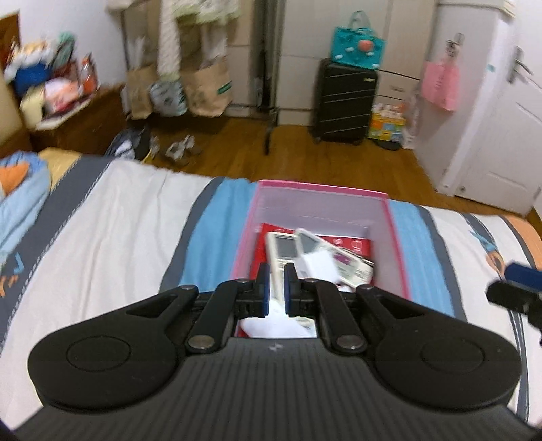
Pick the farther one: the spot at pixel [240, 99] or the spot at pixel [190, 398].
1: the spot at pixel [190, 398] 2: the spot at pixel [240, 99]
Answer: 2
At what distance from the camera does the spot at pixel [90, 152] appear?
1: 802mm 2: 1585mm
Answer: 1
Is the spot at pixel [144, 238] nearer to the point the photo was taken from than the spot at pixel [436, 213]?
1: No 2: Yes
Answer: 2
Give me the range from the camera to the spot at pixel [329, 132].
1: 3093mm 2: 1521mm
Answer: 2
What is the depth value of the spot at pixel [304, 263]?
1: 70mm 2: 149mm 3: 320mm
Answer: 3
